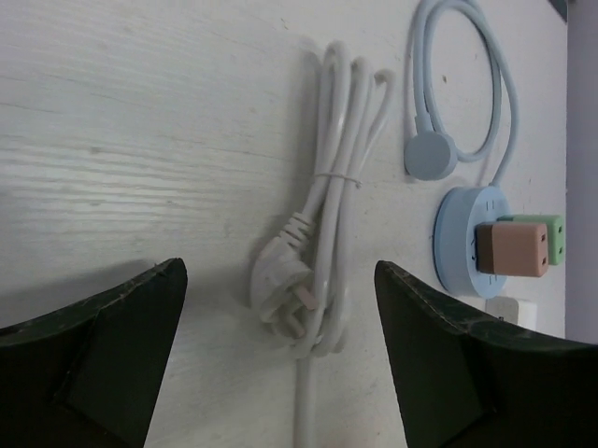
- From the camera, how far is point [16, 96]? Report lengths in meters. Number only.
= 0.130
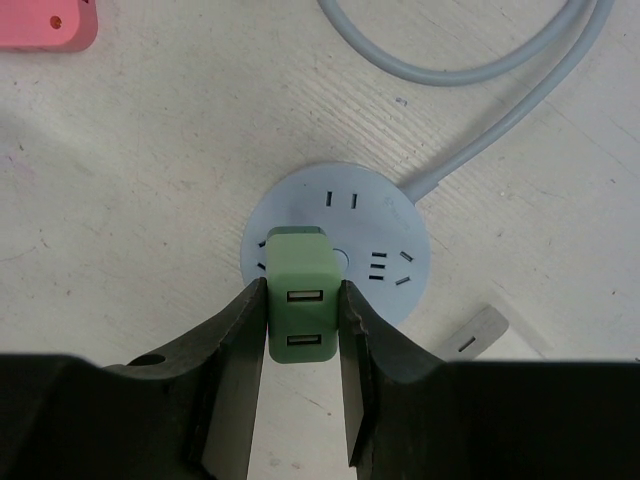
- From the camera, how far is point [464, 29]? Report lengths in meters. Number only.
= 0.204
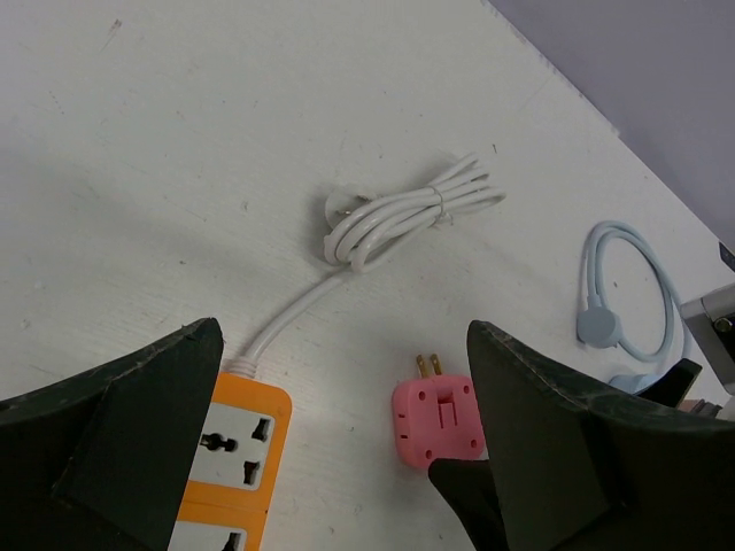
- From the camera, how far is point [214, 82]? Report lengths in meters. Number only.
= 0.280
